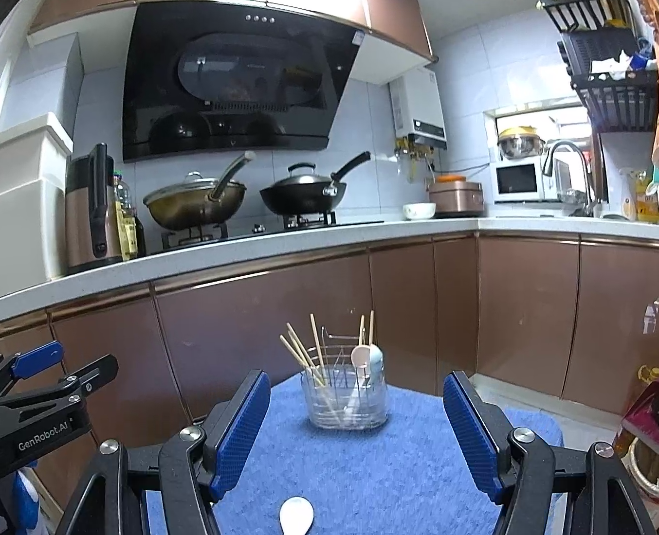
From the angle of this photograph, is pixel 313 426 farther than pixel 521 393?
No

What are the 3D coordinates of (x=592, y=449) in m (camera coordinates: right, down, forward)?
(0.081, 0.055, 0.052)

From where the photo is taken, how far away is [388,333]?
888 mm

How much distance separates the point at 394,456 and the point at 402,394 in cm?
18.5

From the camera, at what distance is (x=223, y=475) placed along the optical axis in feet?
0.22

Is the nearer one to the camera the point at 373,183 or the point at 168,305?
the point at 168,305

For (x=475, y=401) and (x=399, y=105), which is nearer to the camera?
(x=475, y=401)

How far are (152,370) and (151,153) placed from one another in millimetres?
803

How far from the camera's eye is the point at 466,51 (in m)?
1.45

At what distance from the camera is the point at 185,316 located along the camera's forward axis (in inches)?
22.59

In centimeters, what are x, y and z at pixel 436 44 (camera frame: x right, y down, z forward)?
(70.6, -163.8, 161.3)

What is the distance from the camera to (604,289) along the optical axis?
695mm

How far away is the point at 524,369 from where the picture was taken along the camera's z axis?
999 mm

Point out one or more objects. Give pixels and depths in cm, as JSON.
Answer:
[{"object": "white spoon", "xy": [294, 531], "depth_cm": 25.3}, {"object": "utensil holder", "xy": [347, 402], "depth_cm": 45.8}]

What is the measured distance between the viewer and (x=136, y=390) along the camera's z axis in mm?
508

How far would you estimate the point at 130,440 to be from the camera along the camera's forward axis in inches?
19.21

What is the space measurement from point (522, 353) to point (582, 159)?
949 millimetres

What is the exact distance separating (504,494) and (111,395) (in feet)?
2.30
